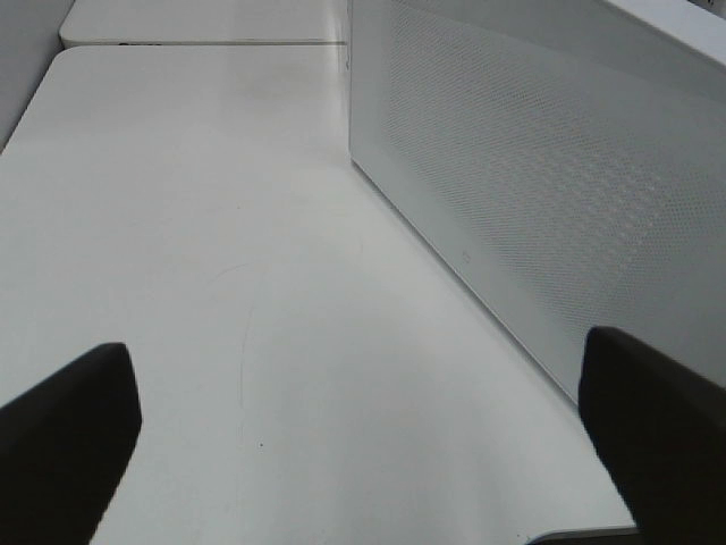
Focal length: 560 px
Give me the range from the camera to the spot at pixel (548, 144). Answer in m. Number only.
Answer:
0.322
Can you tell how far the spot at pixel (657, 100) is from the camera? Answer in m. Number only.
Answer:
0.255
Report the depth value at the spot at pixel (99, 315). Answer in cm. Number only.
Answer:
43.6
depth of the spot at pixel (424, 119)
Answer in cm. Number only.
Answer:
42.0
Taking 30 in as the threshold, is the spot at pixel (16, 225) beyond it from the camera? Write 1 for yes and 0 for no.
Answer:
0
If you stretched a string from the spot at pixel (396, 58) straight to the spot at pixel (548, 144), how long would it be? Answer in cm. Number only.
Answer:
15.4
